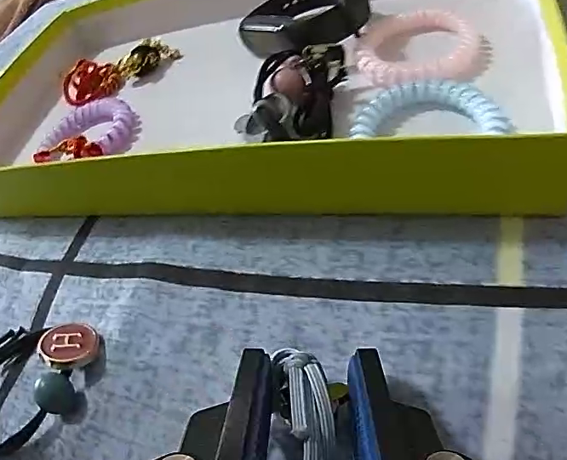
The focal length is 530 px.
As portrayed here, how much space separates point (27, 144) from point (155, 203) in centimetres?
12.8

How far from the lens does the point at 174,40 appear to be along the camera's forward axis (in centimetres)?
28.2

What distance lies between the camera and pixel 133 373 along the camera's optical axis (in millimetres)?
148

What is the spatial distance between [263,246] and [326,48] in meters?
0.09

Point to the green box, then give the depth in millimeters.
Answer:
(257, 179), 156 millimeters

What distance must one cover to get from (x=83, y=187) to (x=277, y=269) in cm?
8.1

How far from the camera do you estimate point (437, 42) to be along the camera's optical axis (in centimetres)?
20.5

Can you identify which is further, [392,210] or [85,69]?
[85,69]

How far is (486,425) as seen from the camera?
10.9 centimetres

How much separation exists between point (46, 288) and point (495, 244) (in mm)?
156

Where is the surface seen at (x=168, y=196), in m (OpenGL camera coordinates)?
(-0.039, 0.011, -0.176)

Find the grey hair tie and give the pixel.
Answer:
[308,413]

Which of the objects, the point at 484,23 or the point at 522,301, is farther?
the point at 484,23

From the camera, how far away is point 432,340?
128 mm

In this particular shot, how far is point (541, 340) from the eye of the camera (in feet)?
0.39

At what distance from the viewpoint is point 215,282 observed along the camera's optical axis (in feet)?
0.52

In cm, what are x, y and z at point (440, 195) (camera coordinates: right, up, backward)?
(4.4, 1.0, -14.3)

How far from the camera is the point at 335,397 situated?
119mm

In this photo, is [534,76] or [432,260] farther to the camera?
[534,76]
